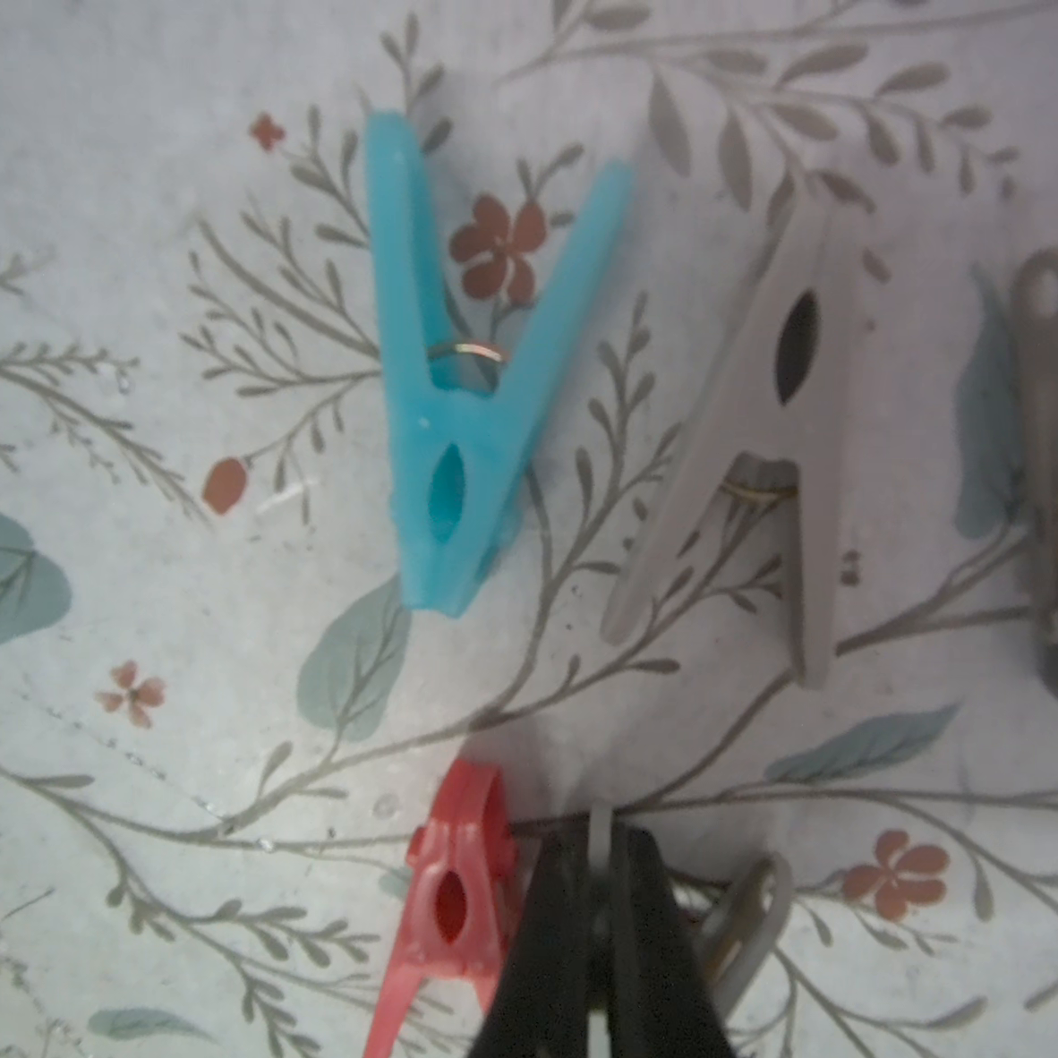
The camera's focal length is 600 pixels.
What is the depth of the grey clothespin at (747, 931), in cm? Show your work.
True size ≈ 1.2 cm
Edges: (711, 907), (771, 948)
Size in the image = √((771 − 711)² + (948 − 907)²) = 73 px
Depth = focal length × true size ÷ size in the image = 600 × 1.2 ÷ 73 = 9.9 cm
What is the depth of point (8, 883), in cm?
10.6
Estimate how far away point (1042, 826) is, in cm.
9.3
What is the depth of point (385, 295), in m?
0.07
